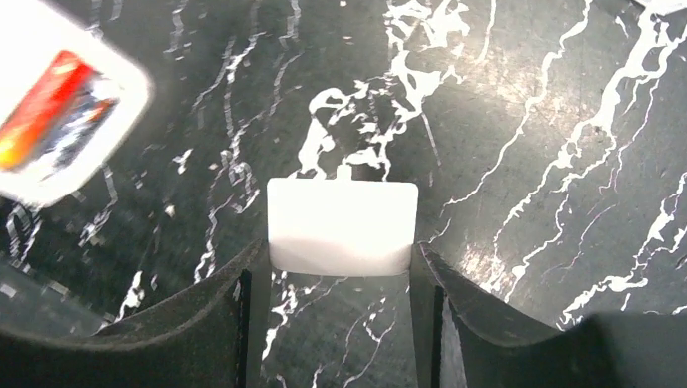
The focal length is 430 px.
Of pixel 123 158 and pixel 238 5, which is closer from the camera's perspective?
pixel 238 5

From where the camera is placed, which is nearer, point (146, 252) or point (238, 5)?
point (238, 5)

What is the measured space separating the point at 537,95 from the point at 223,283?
0.20 meters

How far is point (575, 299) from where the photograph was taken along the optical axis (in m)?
0.25

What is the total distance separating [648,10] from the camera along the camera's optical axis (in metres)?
0.21

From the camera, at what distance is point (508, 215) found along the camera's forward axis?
244 mm

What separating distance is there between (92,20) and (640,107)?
12.38 inches

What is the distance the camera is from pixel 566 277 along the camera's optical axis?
245 mm

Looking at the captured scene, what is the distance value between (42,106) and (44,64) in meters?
0.01

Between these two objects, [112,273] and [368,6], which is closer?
[368,6]

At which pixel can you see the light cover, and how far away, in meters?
(341,216), 0.140 meters

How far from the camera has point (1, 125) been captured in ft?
0.41

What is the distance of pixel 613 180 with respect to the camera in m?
0.23

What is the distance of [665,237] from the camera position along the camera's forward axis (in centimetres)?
23.1

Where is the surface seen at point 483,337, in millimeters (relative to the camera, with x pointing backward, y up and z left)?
(-62, -21, -21)

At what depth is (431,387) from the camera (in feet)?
0.31

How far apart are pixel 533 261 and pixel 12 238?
13.67 inches

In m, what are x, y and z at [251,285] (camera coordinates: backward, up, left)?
(-0.106, -0.022, 0.022)
